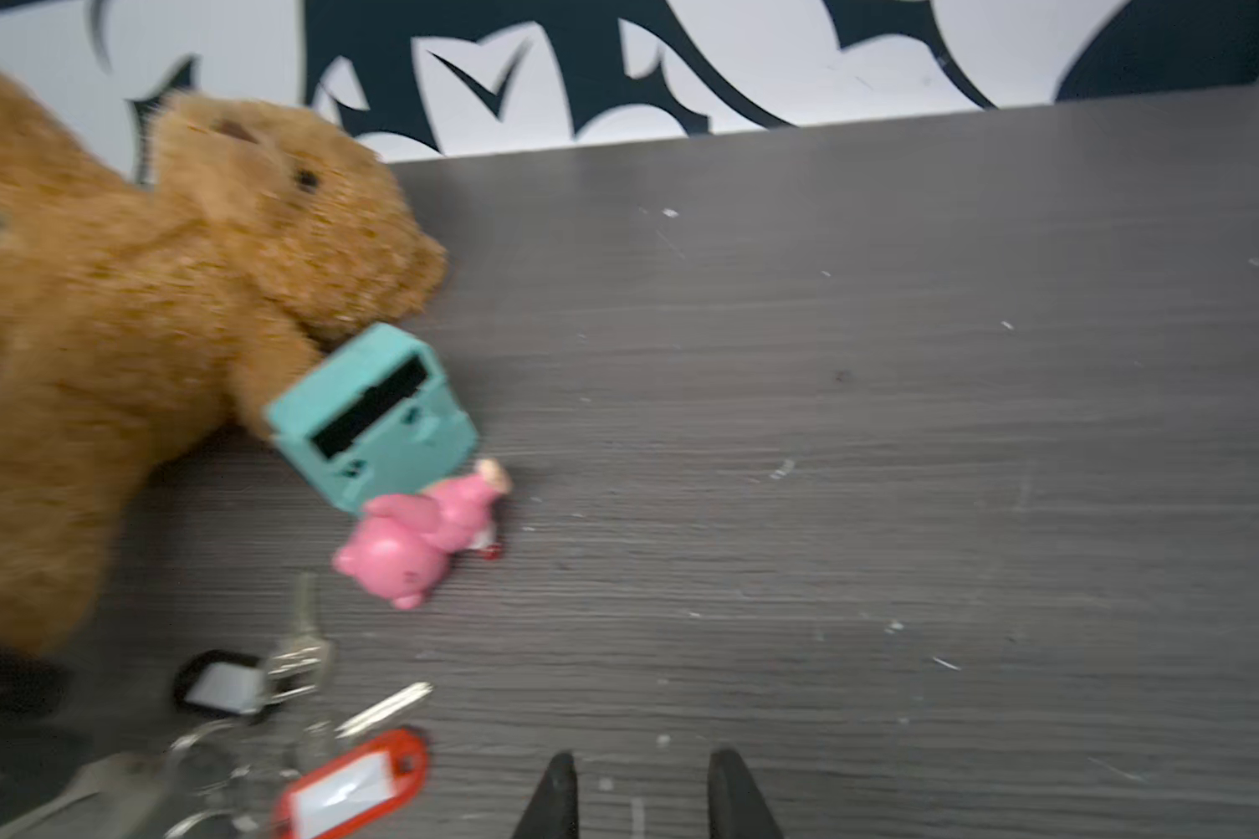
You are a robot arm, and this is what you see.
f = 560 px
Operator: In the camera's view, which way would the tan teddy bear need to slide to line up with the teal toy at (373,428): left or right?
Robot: right
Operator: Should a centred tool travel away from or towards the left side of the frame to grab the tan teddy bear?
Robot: towards
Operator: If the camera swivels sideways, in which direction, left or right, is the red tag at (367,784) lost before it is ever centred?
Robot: right
